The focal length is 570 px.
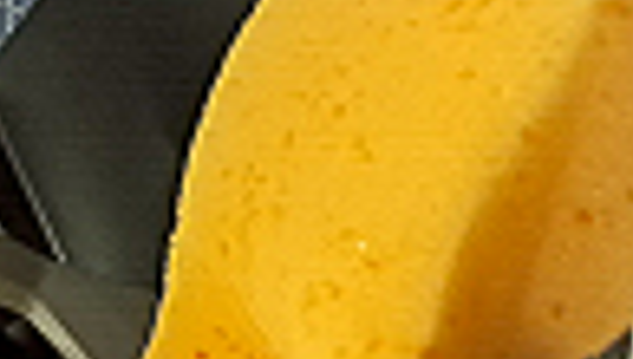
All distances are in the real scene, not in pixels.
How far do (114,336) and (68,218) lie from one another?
0.178 m

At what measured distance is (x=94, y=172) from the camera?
1.338 feet

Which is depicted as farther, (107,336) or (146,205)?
(146,205)

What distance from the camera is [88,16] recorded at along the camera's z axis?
13.94 inches

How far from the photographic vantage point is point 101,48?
0.381m

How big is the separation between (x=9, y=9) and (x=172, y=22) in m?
0.522

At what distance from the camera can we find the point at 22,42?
17.14 inches

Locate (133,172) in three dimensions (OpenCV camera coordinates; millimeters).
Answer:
(-125, -4, 380)

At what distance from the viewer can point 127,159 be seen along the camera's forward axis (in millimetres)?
381

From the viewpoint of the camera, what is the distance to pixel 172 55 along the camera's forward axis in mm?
327

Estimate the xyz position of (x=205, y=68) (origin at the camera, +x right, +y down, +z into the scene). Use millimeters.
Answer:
(-63, -62, 317)

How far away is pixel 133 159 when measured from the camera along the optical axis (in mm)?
377

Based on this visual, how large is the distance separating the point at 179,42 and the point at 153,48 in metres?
0.023

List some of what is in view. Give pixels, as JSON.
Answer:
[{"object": "sponge", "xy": [440, 179]}]

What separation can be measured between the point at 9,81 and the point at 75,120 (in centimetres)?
9.0

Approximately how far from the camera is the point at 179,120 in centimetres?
34.0
